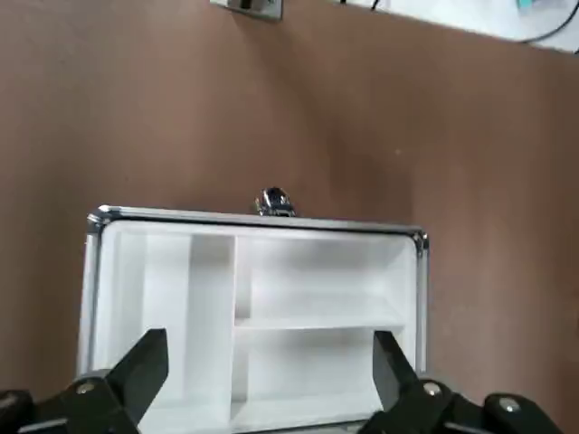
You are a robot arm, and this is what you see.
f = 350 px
the partition @ (317, 279) distance from viewpoint = 11.6 inches
distance between the partition @ (317, 279) and the point at (393, 152) = 8.2 inches
sensor-to-point at (50, 197) distance = 12.4 inches
the point at (207, 237)-the point at (91, 294) closer to camera = the point at (91, 294)
the point at (333, 347) camera range = 11.6 inches
range to the point at (254, 94) = 14.8 inches
the point at (189, 73) camera distance = 14.1 inches
